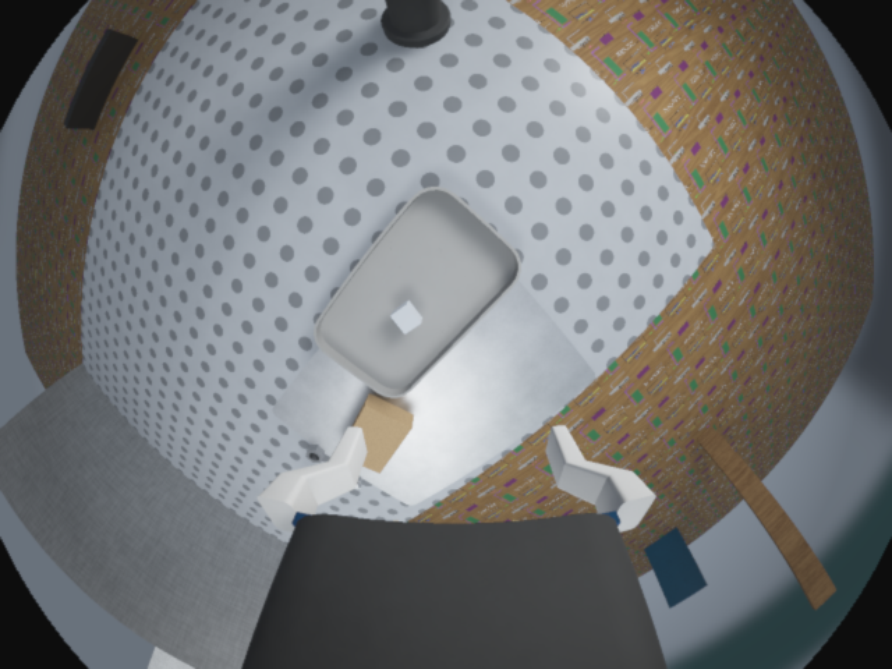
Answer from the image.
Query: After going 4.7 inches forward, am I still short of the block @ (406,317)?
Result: Yes
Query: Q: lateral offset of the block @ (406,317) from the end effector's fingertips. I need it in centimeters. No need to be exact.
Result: Left by 6 centimeters
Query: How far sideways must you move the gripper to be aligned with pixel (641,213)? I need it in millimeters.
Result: Right by 270 millimeters
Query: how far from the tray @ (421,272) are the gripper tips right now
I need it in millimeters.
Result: Roughly 287 millimeters
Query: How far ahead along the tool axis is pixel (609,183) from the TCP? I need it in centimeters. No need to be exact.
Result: Roughly 30 centimeters
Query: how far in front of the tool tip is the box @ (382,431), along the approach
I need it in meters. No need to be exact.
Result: Roughly 0.25 meters
